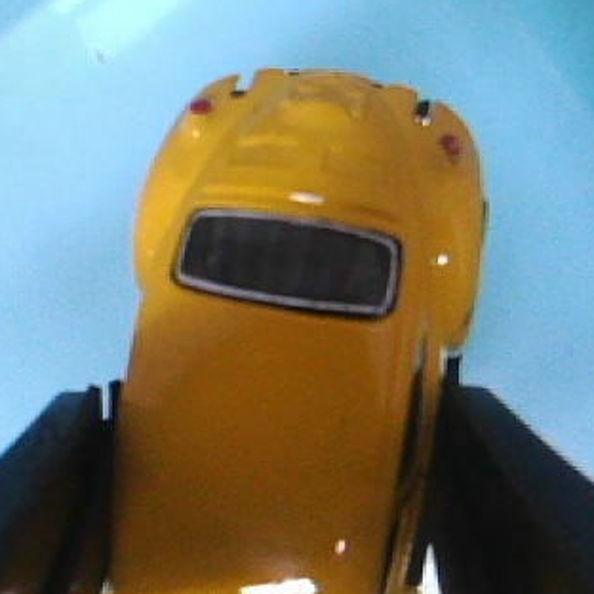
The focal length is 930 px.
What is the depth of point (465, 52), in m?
0.251
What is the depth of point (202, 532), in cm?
11.0
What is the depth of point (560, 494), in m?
0.089
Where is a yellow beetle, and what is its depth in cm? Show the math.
Position in the image: (313, 212)
Opposite edges: (124, 391), (432, 422)
Size in pixels = sqrt((432 - 124)**2 + (422 - 391)**2) = 310 px
Physical size ~ 3.8 cm
Depth = focal length * physical size / size in pixels = 930 * 3.8 / 310 = 11.4 cm
